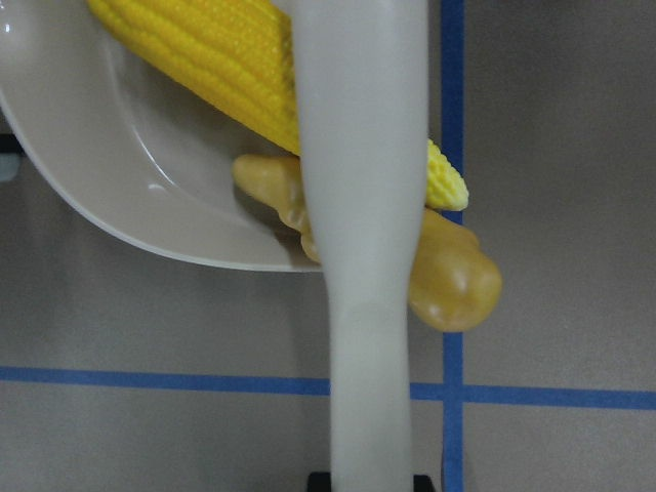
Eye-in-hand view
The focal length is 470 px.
### From this vantage point, how far off is the point at (x=536, y=462)?
Options: 500 millimeters | 176 millimeters | 353 millimeters | 249 millimeters
249 millimeters

### 100 millimeters — is the point at (x=534, y=299) closer than that to the camera?
Options: No | Yes
No

### Find how much deeper the point at (x=518, y=425) is than the point at (x=501, y=19) in this image.
Options: 38 millimeters | 76 millimeters
38 millimeters

### The point at (x=440, y=145) is how far from the camera?
Options: 472 millimeters | 107 millimeters | 225 millimeters
225 millimeters

